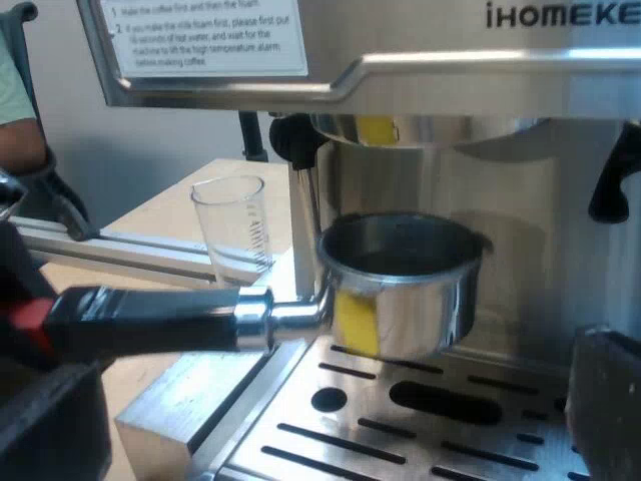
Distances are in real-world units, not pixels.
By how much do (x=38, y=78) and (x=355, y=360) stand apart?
1.405 m

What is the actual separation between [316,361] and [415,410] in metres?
0.066

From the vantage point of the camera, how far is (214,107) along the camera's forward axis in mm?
197

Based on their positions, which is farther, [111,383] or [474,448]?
[111,383]

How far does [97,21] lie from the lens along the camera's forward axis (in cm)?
19.9

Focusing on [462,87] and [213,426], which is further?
[213,426]

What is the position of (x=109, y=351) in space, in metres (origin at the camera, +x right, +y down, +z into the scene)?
(-0.084, 0.038, 0.235)

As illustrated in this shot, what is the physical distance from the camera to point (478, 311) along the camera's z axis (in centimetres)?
32.4

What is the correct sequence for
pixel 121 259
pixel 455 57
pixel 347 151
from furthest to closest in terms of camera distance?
pixel 121 259, pixel 347 151, pixel 455 57

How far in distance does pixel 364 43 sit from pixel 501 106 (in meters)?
0.041

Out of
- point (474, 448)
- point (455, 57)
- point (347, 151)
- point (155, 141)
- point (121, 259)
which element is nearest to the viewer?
point (455, 57)

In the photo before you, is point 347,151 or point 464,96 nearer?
point 464,96

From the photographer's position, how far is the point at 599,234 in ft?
0.914

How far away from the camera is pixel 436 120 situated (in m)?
0.194

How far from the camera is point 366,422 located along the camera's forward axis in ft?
0.996

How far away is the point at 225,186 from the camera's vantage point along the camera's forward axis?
0.458 metres

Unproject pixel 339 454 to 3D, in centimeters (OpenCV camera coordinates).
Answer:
(0.4, 9.4, 28.6)

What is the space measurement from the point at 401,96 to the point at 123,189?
145.4 cm

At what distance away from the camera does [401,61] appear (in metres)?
0.166

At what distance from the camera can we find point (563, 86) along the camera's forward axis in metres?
0.150

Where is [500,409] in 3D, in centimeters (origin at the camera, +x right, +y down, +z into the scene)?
(8.3, 7.7, 30.1)

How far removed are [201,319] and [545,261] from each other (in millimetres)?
165

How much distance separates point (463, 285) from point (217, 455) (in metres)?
0.153
